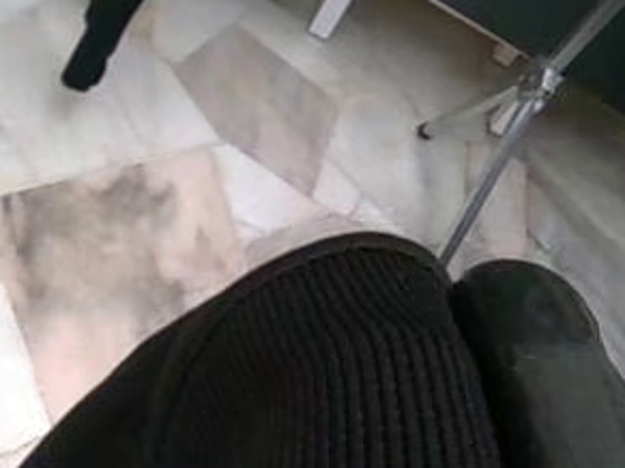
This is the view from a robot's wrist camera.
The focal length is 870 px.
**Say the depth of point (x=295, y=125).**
1.42m.

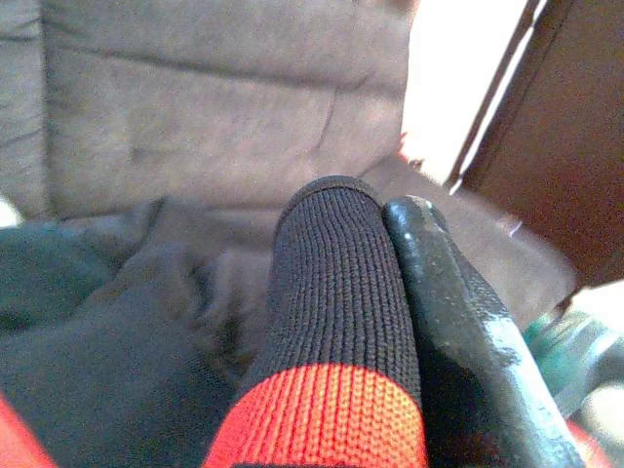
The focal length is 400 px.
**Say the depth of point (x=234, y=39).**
0.86m.

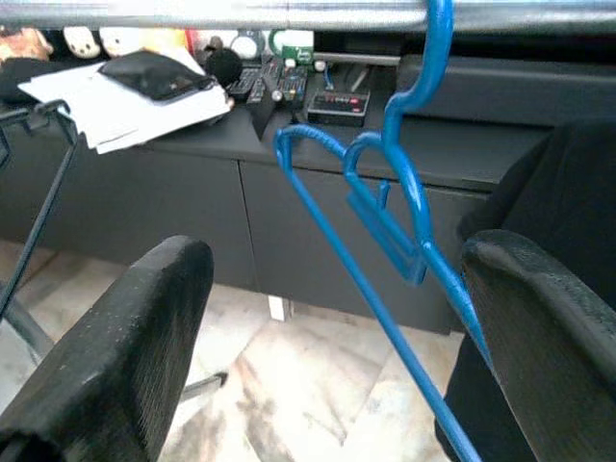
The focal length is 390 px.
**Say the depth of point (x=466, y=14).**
0.13m.

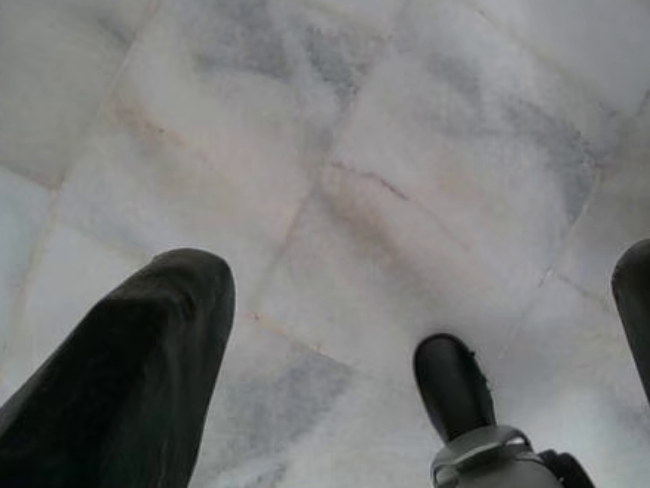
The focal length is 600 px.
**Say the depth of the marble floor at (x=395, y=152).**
0.66m.

